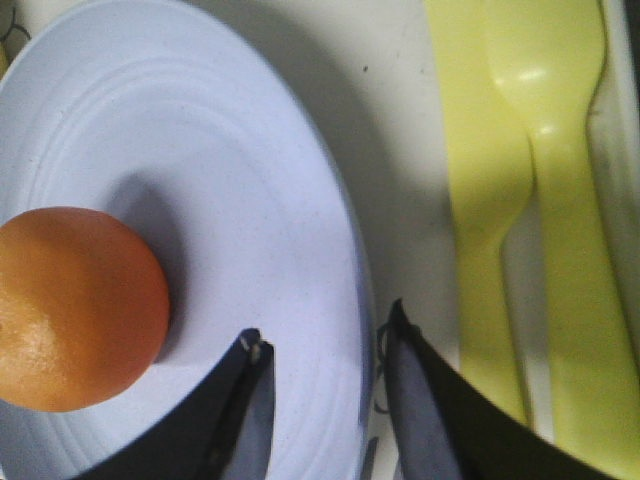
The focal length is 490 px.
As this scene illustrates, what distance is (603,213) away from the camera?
0.118 m

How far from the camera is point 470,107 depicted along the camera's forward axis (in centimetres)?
13.3

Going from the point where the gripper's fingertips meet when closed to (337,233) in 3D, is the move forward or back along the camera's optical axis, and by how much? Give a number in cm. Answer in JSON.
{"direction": "forward", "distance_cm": 2.8}

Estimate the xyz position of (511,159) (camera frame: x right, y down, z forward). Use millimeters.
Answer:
(50, -18, 128)

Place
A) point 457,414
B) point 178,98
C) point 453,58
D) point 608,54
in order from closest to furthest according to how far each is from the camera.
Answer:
point 457,414 < point 608,54 < point 453,58 < point 178,98

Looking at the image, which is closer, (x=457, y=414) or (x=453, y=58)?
(x=457, y=414)

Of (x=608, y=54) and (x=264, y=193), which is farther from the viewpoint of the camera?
(x=264, y=193)

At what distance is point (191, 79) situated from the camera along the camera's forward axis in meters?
0.176

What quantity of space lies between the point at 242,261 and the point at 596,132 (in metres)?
0.116

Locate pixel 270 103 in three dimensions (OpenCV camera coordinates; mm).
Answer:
(-14, -38, 150)

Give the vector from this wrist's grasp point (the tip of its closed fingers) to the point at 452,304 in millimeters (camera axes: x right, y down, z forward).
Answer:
(37, -10, 28)

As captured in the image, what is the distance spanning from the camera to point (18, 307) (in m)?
0.151

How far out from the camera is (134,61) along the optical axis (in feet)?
0.616

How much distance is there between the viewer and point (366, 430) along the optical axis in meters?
0.144

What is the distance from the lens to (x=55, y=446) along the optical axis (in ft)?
0.762

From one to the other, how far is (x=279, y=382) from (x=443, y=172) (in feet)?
0.291

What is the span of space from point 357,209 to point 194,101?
0.243ft

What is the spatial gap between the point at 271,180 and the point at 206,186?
0.111ft

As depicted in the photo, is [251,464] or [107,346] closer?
[251,464]

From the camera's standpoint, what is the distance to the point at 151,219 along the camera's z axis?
7.88 inches

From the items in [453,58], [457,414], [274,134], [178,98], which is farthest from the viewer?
[178,98]

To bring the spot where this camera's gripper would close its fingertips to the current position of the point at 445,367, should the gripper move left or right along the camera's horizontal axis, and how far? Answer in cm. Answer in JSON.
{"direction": "right", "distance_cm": 2.1}

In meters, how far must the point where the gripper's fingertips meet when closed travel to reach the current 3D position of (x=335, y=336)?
0.036

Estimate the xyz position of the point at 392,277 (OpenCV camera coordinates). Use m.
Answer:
(0.023, 0.015, 0.153)

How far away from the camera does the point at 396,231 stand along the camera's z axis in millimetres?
151

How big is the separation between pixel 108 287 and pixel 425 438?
0.117m

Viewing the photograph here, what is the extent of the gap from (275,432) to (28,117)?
0.558 feet
